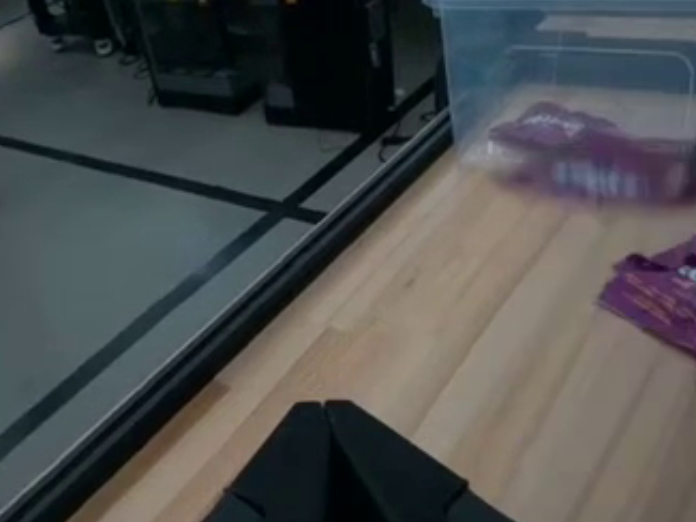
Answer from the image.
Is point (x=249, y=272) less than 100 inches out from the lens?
Yes
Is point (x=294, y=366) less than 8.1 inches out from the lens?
No
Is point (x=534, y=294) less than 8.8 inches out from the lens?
No
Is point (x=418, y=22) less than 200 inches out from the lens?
Yes
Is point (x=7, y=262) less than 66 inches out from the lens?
No
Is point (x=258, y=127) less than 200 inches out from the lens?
Yes
